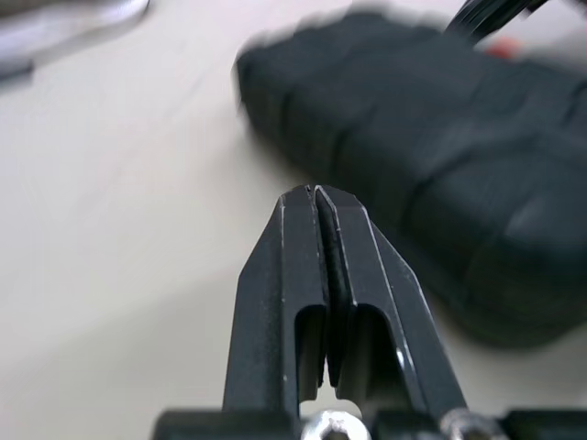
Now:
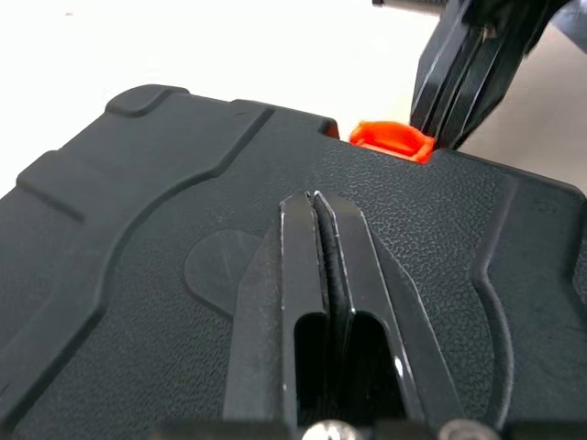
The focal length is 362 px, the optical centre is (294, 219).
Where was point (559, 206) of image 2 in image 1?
out of view
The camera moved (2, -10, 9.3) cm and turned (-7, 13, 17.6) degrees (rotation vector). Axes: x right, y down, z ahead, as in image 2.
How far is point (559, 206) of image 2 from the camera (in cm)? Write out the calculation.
Match in image 1: out of view, so can't triangulate
Depth by eye ~ 10.8 cm
